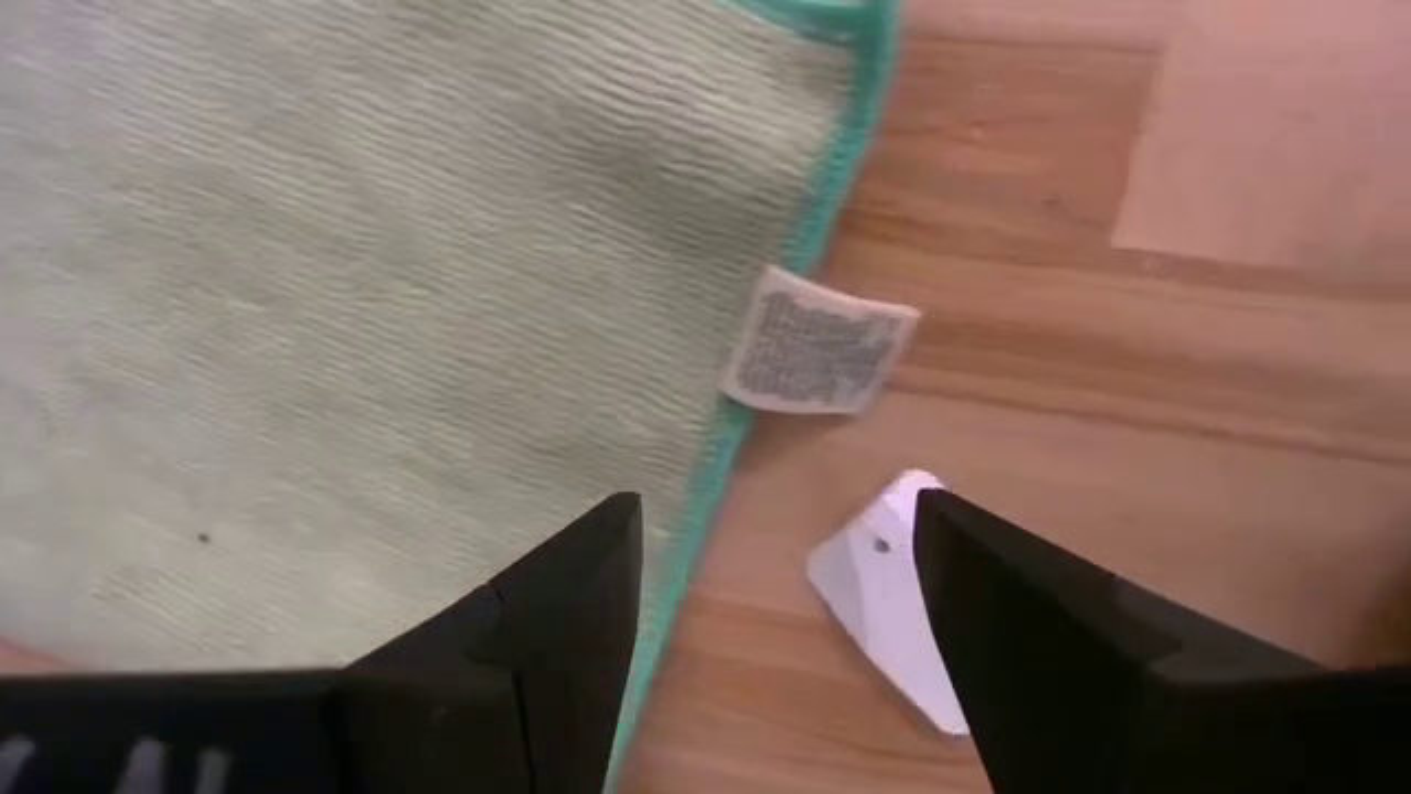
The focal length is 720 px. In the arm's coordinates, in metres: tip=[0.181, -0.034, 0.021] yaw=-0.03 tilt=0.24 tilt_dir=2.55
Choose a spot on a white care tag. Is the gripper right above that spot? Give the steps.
White care tag: at (825, 338)
Going straight down, the gripper lands at: (807, 450)
Error right in the image ≈ 0.002 m
Error up in the image ≈ 0.023 m
Image right, in the arm's axes = (cos(yaw), sin(yaw)) = (cos(-0.03), sin(-0.03)) = (1.000, -0.030)
Image up, in the arm's axes = (-sin(yaw), cos(yaw)) = (0.030, 1.000)
Move = error right · image right + error up · image up = 0.002 · (1.000, -0.030) + 0.023 · (0.030, 1.000) = (0.003, 0.023) m
Goal = tip + move = (0.181, -0.034) + (0.003, 0.023) = (0.184, -0.011) m
Distance to move = √(0.003² + 0.023²) = 0.023 m
Lined up (within 0.02 m)? 0.023 ≥ 0.02, so no
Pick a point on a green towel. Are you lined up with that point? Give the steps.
Green towel: at (400, 221)
Going straight down, the gripper lands at: (807, 450)
Error right in the image ≈ -0.084 m
Error up in the image ≈ 0.044 m
Image right, in the arm's axes = (cos(yaw), sin(yaw)) = (cos(-0.03), sin(-0.03)) = (1.000, -0.030)
Image up, in the arm's axes = (-sin(yaw), cos(yaw)) = (0.030, 1.000)
Move = error right · image right + error up · image up = -0.084 · (1.000, -0.030) + 0.044 · (0.030, 1.000) = (-0.083, 0.047) m
Goal = tip + move = (0.181, -0.034) + (-0.083, 0.047) = (0.098, 0.013) m
Distance to move = √((-0.083)² + 0.047²) = 0.095 m
Lined up (within 0.02 m)? 0.095 ≥ 0.02, so no
